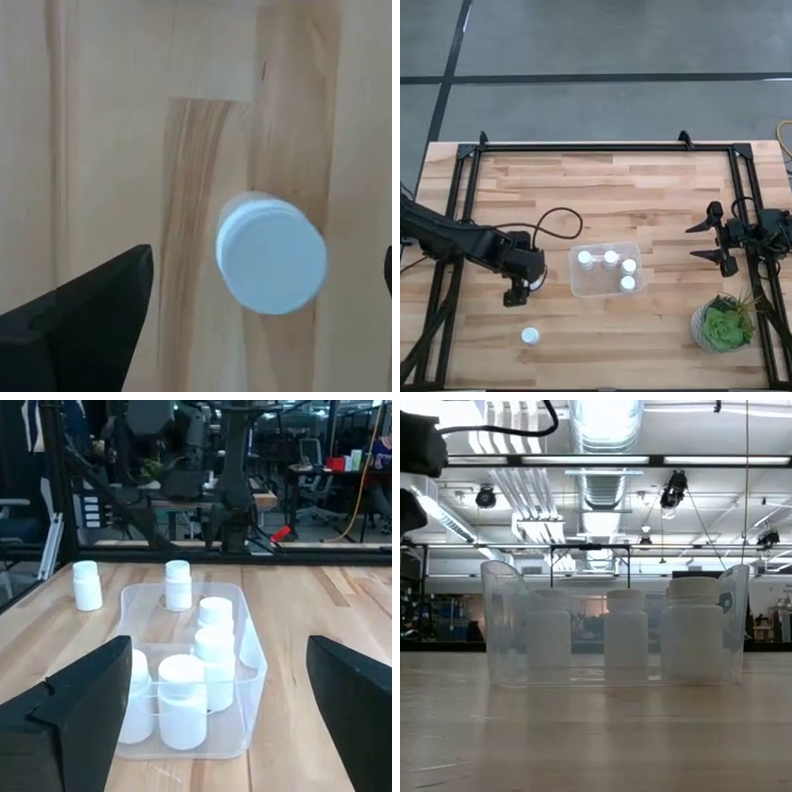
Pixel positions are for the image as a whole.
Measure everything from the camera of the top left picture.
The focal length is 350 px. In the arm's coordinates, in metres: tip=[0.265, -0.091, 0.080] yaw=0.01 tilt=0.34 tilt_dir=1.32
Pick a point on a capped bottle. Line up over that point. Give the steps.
Capped bottle: pixel (271, 259)
Where the gripper would land: (265, 253)
Offset right in the image ≈ 0.002 m
Offset up in the image ≈ -0.002 m
Image right, in the arm's axes = (cos(yaw), sin(yaw)) = (cos(0.01), sin(0.01)) = (1.000, 0.010)
Image up, in the arm's axes = (-sin(yaw), cos(yaw)) = (-0.010, 1.000)
Move = offset right × image right + offset up × image up = 0.002 × (1.000, 0.010) + (-0.002) × (-0.010, 1.000) = (0.002, -0.002) m
Goal = tip + move = (0.265, -0.091) + (0.002, -0.002) = (0.267, -0.093) m
Distance to move = √(0.002² + (-0.002)²) = 0.003 m
Lined up to begin with (within 0.02 m)? 0.003 < 0.02, so yes
